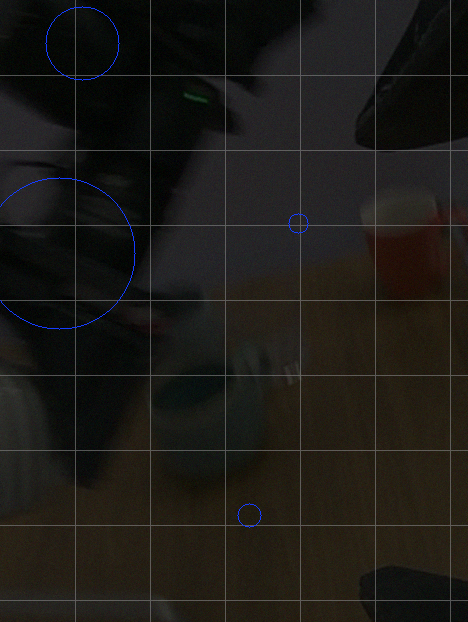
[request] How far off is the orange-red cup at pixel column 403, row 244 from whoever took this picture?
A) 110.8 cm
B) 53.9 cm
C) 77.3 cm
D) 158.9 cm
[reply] C
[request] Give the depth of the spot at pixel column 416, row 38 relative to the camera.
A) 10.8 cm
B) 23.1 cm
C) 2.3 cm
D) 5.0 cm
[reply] A
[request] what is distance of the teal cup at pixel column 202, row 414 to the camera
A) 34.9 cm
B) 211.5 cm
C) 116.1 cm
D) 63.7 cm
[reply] D
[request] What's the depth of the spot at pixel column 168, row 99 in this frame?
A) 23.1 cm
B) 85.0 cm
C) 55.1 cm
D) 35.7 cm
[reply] D
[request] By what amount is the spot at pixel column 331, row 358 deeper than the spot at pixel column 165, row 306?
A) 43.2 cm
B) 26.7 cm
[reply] A
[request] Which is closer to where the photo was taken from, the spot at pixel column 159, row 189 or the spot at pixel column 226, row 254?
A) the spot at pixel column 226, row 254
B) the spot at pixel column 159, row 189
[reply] B
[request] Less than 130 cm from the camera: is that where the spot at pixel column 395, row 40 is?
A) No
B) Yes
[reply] B
